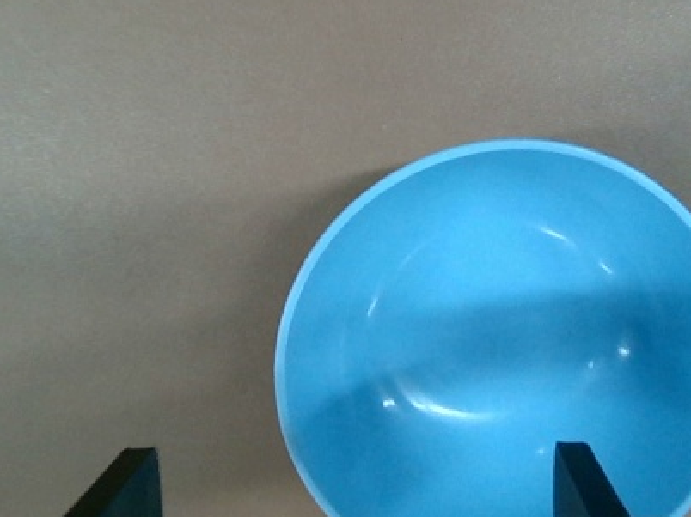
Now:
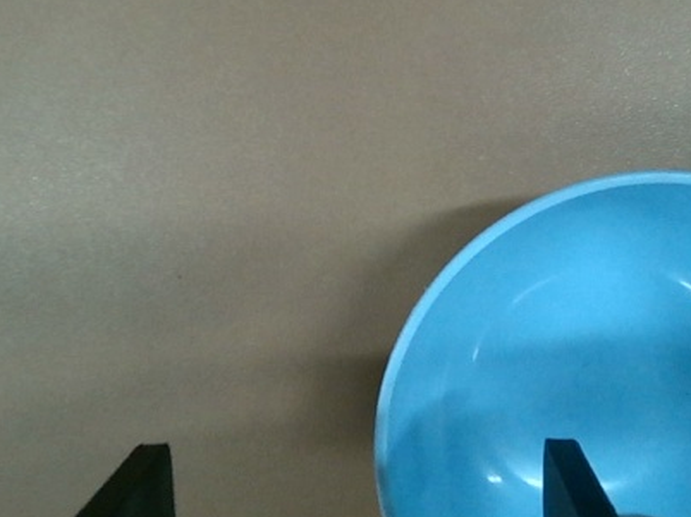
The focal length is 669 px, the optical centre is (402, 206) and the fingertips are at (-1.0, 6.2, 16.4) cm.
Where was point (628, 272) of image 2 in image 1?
[514, 226]
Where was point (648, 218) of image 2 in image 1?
[531, 179]
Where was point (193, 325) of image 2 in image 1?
[129, 281]
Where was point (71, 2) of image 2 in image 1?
out of view
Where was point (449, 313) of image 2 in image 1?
[343, 268]
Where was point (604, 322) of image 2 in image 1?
[492, 272]
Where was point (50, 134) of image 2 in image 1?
out of view
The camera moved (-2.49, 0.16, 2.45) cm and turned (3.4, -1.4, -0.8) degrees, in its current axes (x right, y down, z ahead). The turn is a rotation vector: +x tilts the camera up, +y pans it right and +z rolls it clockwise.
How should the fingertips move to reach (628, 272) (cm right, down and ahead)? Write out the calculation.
Same point in image 1: (514, 226)
Lens distortion: small
Without the rotation = (514, 226) rotated by (-3.4, 1.4, 0.8) degrees = (531, 268)
Disparity in x = 531 - 628 = -97 px
Pixels from centre = 531 - 402 = 129 px
Depth = (focal length * move right - pixels from centre * move ahead) / disparity = (669 * (-2.49) - 129 * 2.45) / (-97) = (-1665.81 - 316.05) / (-97) = -1981.86 / (-97) = 20.4 cm
Right of the camera = (x - centre x) * depth / focal length = (628 - 402) * 20.4 / 669 = 6.9 cm
Down from the camera = (y - centre y) * depth / focal length = (272 - 206) * 20.4 / 669 = 2.0 cm
Offset = (right, down, depth) - fingertips = (6.9, 2.0, 20.4) - (-1.0, 6.2, 16.4) = (7.9, -4.2, 4.0) cm
Would the fingertips close on that exact spot? no
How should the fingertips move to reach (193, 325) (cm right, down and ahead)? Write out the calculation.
Same point in image 1: (129, 281)
Lens distortion: small
Without the rotation = (129, 281) rotated by (-3.4, 1.4, 0.8) degrees = (144, 317)
Disparity in x = 144 - 193 = -49 px
Pixels from centre = 144 - 402 = -258 px
Depth = (focal length * move right - pixels from centre * move ahead) / disparity = (669 * (-2.49) - (-258) * 2.45) / (-49) = (-1665.81 - (-632.1)) / (-49) = -1033.71 / (-49) = 21.1 cm
Right of the camera = (x - centre x) * depth / focal length = (193 - 402) * 21.1 / 669 = -6.6 cm
Down from the camera = (y - centre y) * depth / focal length = (325 - 206) * 21.1 / 669 = 3.8 cm
Offset = (right, down, depth) - fingertips = (-6.6, 3.8, 21.1) - (-1.0, 6.2, 16.4) = (-5.6, -2.4, 4.7) cm
Would the fingertips close on that exact spot? no
